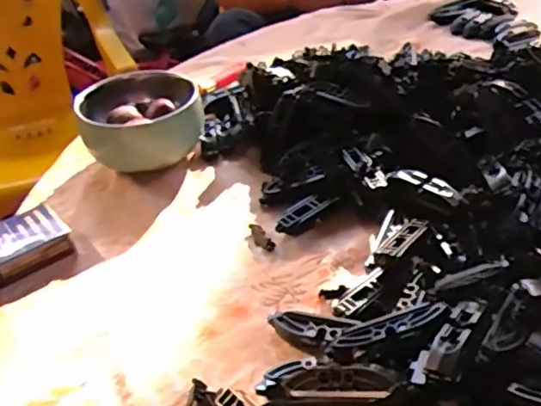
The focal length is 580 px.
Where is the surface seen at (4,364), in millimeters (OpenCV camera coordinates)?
(-185, 112, 404)

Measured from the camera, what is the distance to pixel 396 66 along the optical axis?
0.59m

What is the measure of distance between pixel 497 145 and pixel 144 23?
5.938 feet

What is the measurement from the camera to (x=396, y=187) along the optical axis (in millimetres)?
494

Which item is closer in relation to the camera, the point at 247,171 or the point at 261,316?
the point at 261,316

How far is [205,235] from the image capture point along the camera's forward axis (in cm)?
49.6

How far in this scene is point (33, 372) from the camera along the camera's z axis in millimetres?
393

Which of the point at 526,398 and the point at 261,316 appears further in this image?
the point at 261,316

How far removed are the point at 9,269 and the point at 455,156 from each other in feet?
1.29

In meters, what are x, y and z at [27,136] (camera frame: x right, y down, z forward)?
(-0.656, -0.180, 1.566)

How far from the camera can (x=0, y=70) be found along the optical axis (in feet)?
5.11

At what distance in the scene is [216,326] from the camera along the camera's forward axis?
420 millimetres

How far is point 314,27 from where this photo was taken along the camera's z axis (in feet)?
2.96

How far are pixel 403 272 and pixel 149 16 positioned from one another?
1.88 m

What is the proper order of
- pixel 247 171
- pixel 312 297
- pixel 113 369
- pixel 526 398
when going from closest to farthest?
pixel 526 398
pixel 113 369
pixel 312 297
pixel 247 171

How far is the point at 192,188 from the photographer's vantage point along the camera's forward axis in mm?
554

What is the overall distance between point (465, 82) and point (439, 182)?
0.415 ft

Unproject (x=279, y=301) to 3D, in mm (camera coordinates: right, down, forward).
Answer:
(7, 74, 438)

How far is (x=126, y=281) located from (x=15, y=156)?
1.27m

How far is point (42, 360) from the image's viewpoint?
15.79 inches

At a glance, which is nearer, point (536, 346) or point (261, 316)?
point (536, 346)

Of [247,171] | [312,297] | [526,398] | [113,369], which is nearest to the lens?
[526,398]

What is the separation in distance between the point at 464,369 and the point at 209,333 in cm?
18.2
